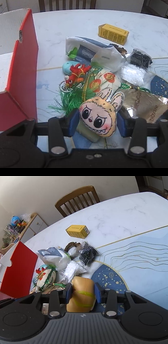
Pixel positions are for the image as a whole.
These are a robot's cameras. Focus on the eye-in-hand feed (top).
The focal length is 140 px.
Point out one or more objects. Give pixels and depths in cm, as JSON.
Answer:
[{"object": "silver foil packet", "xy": [144, 106], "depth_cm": 16.4}, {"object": "white bag", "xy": [93, 52], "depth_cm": 24.5}, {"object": "pale green bar", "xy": [87, 133], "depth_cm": 18.1}, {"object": "open red box", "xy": [23, 72], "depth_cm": 17.5}, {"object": "red lobster charm", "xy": [76, 74], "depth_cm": 23.8}, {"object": "yellow carton", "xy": [112, 33], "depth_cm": 32.6}]

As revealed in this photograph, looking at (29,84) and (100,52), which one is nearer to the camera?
(29,84)

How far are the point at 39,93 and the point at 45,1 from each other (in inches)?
36.33

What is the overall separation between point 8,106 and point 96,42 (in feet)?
0.57

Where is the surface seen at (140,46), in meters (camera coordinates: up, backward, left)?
(0.104, -0.339, -0.155)

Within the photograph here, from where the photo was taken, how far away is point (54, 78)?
26.2cm

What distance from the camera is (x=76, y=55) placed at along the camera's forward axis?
275 mm

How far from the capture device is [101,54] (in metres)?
0.23

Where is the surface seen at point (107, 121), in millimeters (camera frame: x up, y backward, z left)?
(-40, -139, -24)

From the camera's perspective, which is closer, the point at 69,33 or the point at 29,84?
the point at 29,84

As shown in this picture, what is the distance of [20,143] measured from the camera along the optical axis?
0.06m

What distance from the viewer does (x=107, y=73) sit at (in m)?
0.21

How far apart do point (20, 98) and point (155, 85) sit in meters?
0.25

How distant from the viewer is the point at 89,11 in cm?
45.9

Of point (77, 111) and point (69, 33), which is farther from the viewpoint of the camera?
point (69, 33)

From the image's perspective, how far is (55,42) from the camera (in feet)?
1.09

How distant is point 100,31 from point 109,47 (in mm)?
143

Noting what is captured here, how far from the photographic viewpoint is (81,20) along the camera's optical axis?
0.41 m
